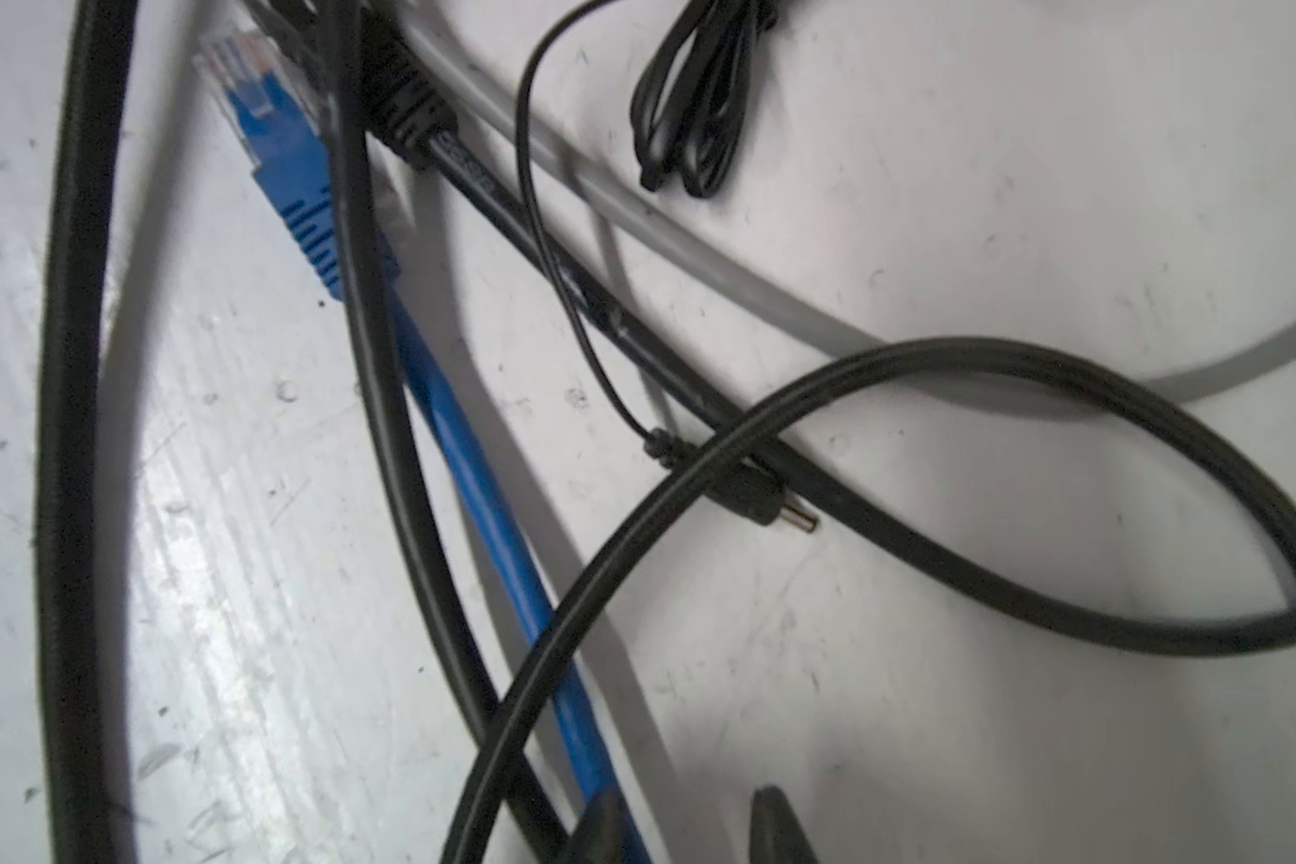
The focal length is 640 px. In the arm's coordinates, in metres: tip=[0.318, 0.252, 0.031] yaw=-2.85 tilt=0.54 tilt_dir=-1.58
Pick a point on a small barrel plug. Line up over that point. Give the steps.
Small barrel plug: pixel (764, 502)
Going straight down, the gripper lands at: (660, 758)
Error right in the picture ~ 0.018 m
Error up in the picture ~ 0.044 m
Picture right, in the arm's axes = (cos(yaw), sin(yaw)) = (cos(-2.85), sin(-2.85)) = (-0.958, -0.287)
Picture up, in the arm's axes = (-sin(yaw), cos(yaw)) = (0.287, -0.958)
Move = error right * picture right + error up * picture up = 0.018 * (-0.958, -0.287) + 0.044 * (0.287, -0.958) = (-0.005, -0.047) m
New position = tip + move = (0.318, 0.252) + (-0.005, -0.047) = (0.313, 0.205) m
Distance to move = sqrt((-0.005)**2 + (-0.047)**2) = 0.047 m
Lined up to begin with (within 0.02 m)? 0.047 >= 0.02, so no
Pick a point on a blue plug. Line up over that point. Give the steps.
Blue plug: pixel (280, 125)
Going straight down, the gripper lands at: (660, 758)
Error right in the picture ~ -0.063 m
Error up in the picture ~ 0.100 m
Picture right, in the arm's axes = (cos(yaw), sin(yaw)) = (cos(-2.85), sin(-2.85)) = (-0.958, -0.287)
Picture up, in the arm's axes = (-sin(yaw), cos(yaw)) = (0.287, -0.958)
Move = error right * picture right + error up * picture up = -0.063 * (-0.958, -0.287) + 0.100 * (0.287, -0.958) = (0.089, -0.078) m
New position = tip + move = (0.318, 0.252) + (0.089, -0.078) = (0.407, 0.174) m
Distance to move = sqrt(0.089**2 + (-0.078)**2) = 0.118 m
Lined up to begin with (within 0.02 m)? 0.118 >= 0.02, so no
